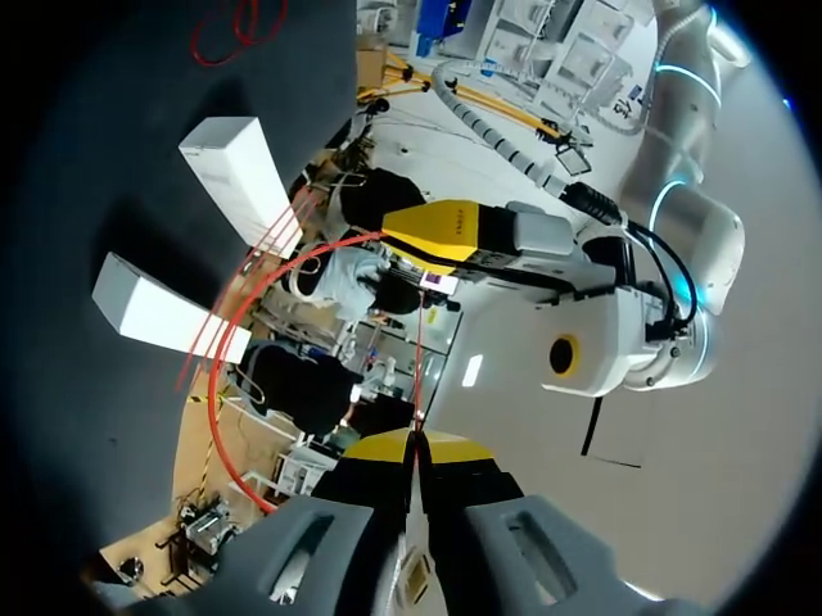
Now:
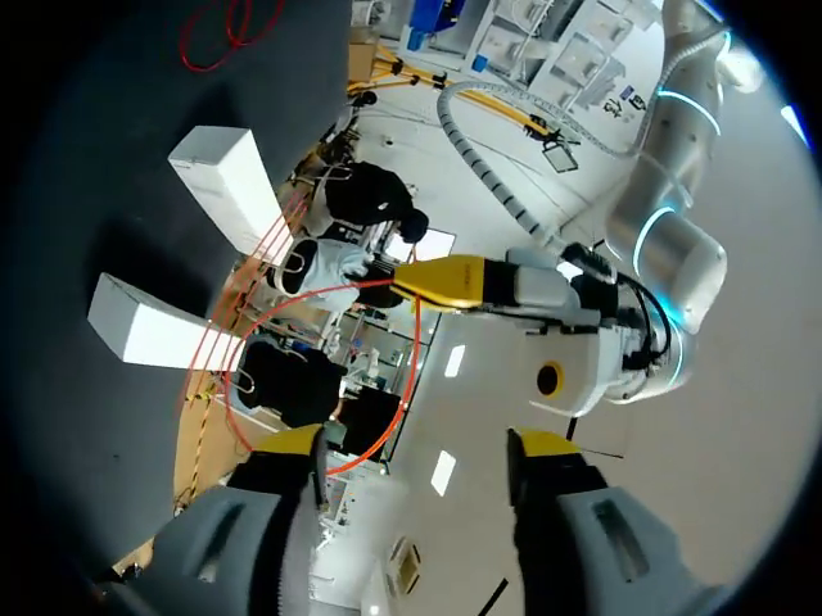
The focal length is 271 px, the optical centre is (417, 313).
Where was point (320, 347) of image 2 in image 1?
[335, 353]
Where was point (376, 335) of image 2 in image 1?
[394, 344]
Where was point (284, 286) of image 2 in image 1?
[299, 288]
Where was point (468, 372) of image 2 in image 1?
[485, 382]
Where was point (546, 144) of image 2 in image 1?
[559, 147]
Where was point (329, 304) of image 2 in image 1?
[345, 310]
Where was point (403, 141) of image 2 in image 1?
[419, 149]
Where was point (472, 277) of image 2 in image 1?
[465, 223]
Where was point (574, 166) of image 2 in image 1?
[587, 167]
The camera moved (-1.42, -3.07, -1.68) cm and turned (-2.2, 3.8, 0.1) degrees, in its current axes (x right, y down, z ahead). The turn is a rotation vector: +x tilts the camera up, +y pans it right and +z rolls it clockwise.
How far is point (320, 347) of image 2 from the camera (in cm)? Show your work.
Match in image 1: (335, 353)
Lens distortion: small
Corrected for the turn = (335, 353) rotated by (2.2, -3.8, -0.1) degrees = (315, 343)
Disparity in x = 315 - 320 = -5 px, too small to triangulate
Depth ≈ 180.3 cm
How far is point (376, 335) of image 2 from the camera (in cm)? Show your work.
Match in image 1: (394, 344)
Lens distortion: small
Corrected for the turn = (394, 344) rotated by (2.2, -3.8, -0.1) degrees = (376, 334)
Disparity in y = 334 - 335 = -1 px, too small to triangulate
Depth ≈ 602.0 cm
